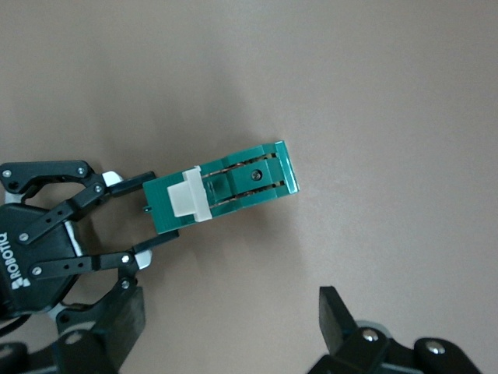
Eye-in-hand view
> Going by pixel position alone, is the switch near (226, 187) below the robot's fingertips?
No.
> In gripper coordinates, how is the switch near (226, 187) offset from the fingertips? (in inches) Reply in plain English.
Along the gripper's own axes, the switch near (226, 187) is offset from the fingertips by 0.3 in to the left, 2.0 in up and 3.0 in forward.
